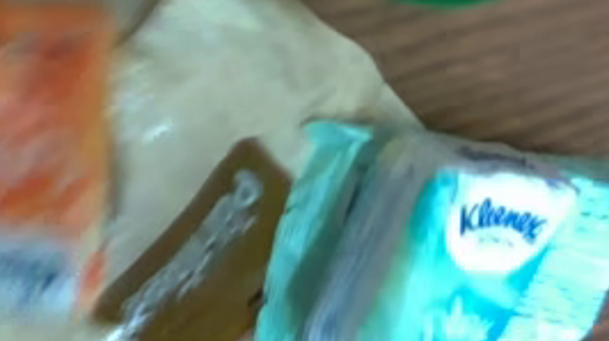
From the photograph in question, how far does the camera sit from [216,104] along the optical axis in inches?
7.66

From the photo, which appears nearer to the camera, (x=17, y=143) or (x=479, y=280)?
(x=17, y=143)

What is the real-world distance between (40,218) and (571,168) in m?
0.172

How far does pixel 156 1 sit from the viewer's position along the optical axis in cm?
17.8

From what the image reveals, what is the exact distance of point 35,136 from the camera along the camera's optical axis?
0.146 meters

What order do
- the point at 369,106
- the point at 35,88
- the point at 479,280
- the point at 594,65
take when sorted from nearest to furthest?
the point at 35,88, the point at 479,280, the point at 369,106, the point at 594,65

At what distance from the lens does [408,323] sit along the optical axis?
0.668 ft

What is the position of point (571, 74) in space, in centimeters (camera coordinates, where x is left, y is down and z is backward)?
(-8.6, -3.2, -27.0)

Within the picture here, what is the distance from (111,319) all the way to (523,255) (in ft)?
0.366

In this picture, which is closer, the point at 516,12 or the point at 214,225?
the point at 214,225

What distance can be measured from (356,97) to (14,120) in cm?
11.3

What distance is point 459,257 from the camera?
0.650 feet

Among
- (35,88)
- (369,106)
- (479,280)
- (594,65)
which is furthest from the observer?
(594,65)

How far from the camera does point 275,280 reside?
0.230 m

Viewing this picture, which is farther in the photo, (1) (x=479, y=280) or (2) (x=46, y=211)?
(1) (x=479, y=280)

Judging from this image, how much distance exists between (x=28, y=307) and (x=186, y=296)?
5.7cm

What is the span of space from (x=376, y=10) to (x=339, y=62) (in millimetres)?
23

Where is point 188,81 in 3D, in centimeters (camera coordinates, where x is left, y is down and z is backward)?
(3.0, -2.3, -18.7)

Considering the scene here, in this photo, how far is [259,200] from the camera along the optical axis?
0.216m

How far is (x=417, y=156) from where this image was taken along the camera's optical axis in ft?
0.650

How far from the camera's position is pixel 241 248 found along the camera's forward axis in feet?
0.721

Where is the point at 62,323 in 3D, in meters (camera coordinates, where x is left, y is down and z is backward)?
(0.070, 0.045, -0.208)

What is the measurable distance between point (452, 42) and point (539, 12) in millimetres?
31
